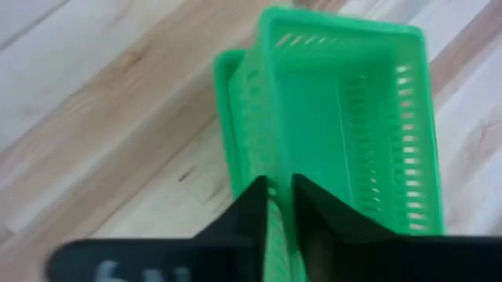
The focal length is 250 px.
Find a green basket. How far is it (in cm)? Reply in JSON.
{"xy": [323, 92], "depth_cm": 19.5}
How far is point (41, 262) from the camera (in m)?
0.175
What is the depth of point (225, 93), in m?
0.161
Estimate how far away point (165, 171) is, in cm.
19.5
